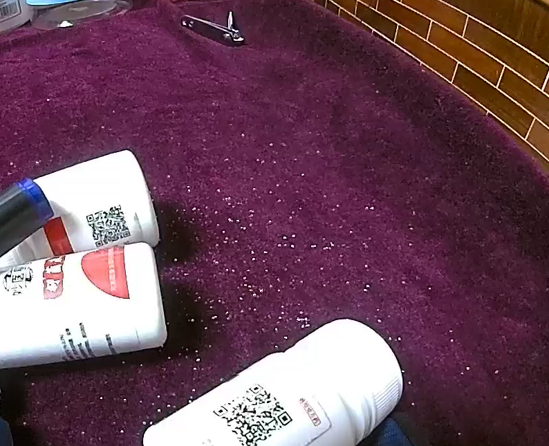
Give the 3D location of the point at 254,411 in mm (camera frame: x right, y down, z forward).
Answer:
(-3, 36, 77)

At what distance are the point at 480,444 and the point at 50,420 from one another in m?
0.130

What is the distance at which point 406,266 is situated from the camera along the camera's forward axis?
15.6cm

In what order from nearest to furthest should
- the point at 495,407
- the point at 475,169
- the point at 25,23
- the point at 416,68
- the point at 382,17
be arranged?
the point at 495,407, the point at 475,169, the point at 416,68, the point at 25,23, the point at 382,17

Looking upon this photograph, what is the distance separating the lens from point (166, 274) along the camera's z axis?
0.454 ft

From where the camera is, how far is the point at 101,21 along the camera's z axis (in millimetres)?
314

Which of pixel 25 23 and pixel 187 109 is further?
pixel 25 23

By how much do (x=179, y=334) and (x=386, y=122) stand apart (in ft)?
0.454

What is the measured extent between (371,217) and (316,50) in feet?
0.412

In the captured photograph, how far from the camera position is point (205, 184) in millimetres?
175

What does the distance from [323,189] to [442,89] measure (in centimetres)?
7.3

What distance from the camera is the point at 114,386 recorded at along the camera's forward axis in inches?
4.22

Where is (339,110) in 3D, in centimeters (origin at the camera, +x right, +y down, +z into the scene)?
(3.5, -5.9, 21.5)

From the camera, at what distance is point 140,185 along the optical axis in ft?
0.399

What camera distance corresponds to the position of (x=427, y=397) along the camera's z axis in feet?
0.391

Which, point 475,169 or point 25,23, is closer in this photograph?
point 475,169

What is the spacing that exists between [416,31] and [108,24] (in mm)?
756

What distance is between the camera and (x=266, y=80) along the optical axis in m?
0.248

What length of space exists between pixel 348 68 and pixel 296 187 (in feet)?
0.290

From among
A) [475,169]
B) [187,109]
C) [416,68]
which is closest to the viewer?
[475,169]

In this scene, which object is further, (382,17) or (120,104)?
(382,17)

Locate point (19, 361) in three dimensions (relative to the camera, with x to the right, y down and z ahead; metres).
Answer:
(-0.067, 0.036, 0.094)

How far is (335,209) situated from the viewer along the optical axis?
0.174m
